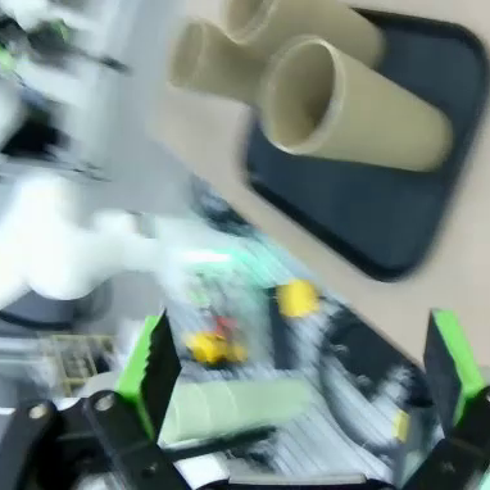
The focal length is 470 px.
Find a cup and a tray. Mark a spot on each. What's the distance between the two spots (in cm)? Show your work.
Cup: pixel (344, 112), depth ≈ 31.4 cm
Tray: pixel (379, 214), depth ≈ 47.2 cm
Gap across the image ≈ 9.3 cm
Depth gap = 47.2 - 31.4 = 15.8 cm
Straight-line distance = √(gap across the image² + depth gap²) = √(9.3² + 15.8²) = 18.3 cm
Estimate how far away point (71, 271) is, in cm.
71.9
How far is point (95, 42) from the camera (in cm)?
365.7
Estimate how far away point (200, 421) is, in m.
0.593
